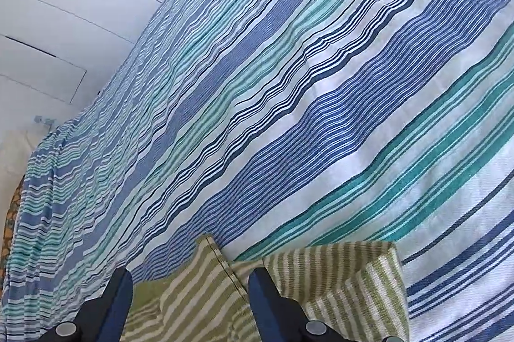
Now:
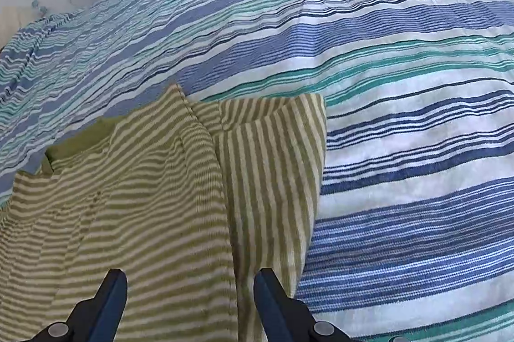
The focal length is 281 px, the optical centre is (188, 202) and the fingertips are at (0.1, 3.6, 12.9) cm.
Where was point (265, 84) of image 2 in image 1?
[311, 219]
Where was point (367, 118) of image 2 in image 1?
[452, 252]
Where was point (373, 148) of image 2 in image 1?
[465, 303]
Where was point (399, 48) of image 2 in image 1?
[459, 99]
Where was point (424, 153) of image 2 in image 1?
out of view
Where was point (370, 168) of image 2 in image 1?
[463, 331]
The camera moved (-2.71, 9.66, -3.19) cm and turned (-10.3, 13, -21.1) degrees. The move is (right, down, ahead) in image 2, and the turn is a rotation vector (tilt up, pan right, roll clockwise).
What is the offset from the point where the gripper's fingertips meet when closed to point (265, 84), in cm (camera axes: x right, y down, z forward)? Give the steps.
Match in image 1: (311, 219)
Lens distortion: too large to triangulate
Estimated depth ~ 20.4 cm
Right of the camera ~ 6.2 cm
Down from the camera ~ -9.4 cm
From the fingertips = (right, down, depth) - fingertips = (6.2, -9.4, 20.4) - (0.1, 3.6, 12.9) = (6.1, -13.0, 7.5) cm
Would closing now pinch that exact spot? no
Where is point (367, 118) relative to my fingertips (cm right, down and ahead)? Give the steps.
Match in image 1: (452, 252)
Lens distortion: too large to triangulate
Estimated depth ~ 14.3 cm
Right of the camera ~ 11.1 cm
Down from the camera ~ -5.3 cm
From the fingertips = (right, down, depth) - fingertips = (11.1, -5.3, 14.3) - (0.1, 3.6, 12.9) = (11.0, -8.9, 1.4) cm
Would closing now pinch that exact spot? no
